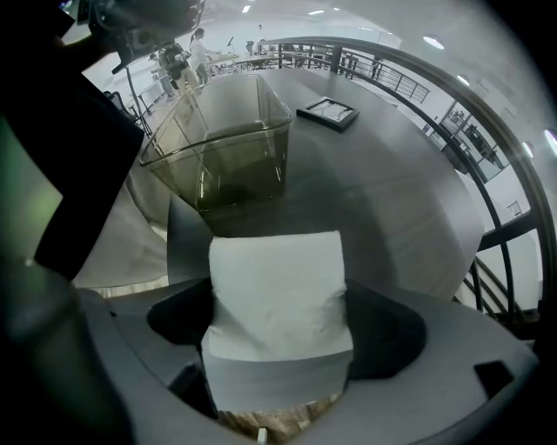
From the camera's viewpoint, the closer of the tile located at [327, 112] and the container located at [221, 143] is the container.
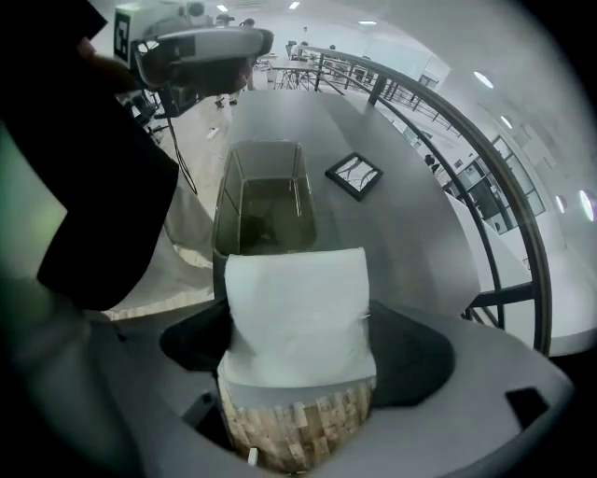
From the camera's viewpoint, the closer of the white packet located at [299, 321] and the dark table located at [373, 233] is the white packet.
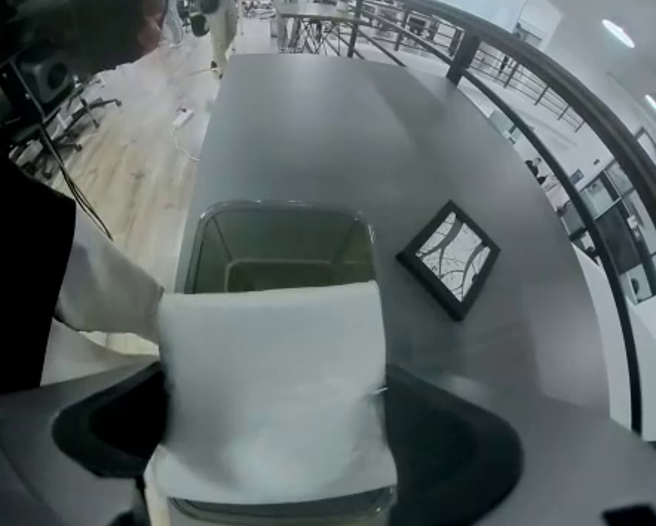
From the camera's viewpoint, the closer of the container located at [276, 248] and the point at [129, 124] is the container located at [276, 248].
